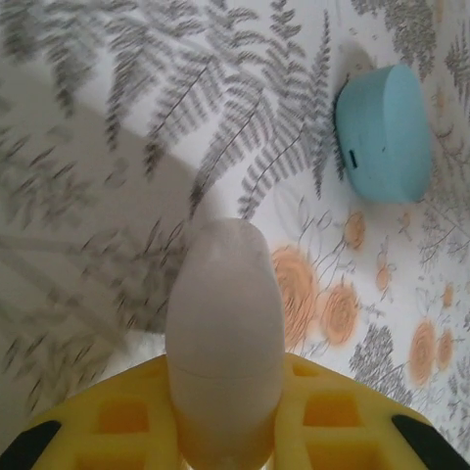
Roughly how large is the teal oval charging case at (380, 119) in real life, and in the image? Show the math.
Actual span ≈ 5.6 cm
Opposite edges: (371, 72), (396, 201)
Span in pixels = √((396 − 371)² + (201 − 72)²) = 131 px
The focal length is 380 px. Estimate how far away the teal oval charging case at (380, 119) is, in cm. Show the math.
Distance from the camera = focal length × actual span / span in pixels = 380 × 5.6 / 131 = 16.2 cm
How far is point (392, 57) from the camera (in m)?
0.201
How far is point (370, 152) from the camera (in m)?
0.155
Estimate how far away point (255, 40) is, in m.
0.132
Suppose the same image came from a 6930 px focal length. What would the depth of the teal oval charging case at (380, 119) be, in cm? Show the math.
Distance from the camera = focal length × actual span / span in pixels = 6930 × 5.6 / 131 = 296.2 cm
